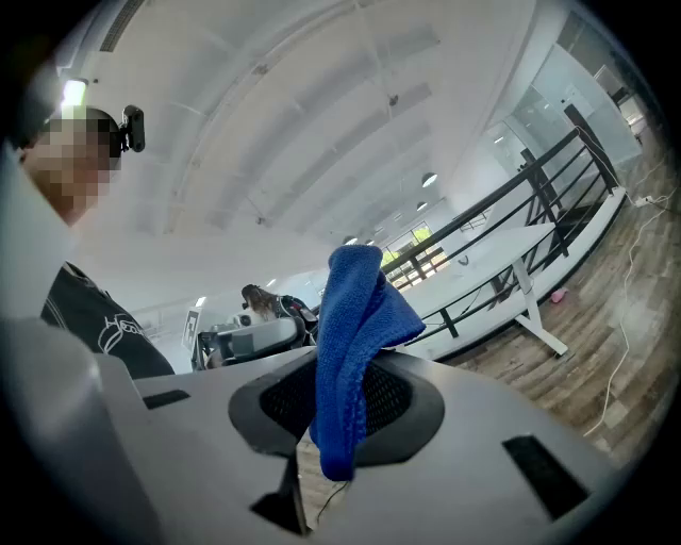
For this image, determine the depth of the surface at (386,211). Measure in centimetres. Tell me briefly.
700 cm from the camera.
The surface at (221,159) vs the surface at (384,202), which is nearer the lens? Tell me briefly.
Going with the surface at (221,159).
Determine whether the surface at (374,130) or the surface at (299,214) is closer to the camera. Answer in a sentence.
That's the surface at (374,130).
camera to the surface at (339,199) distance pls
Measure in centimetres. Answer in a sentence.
The depth is 495 cm.
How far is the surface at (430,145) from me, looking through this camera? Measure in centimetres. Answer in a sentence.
I'd estimate 417 cm.
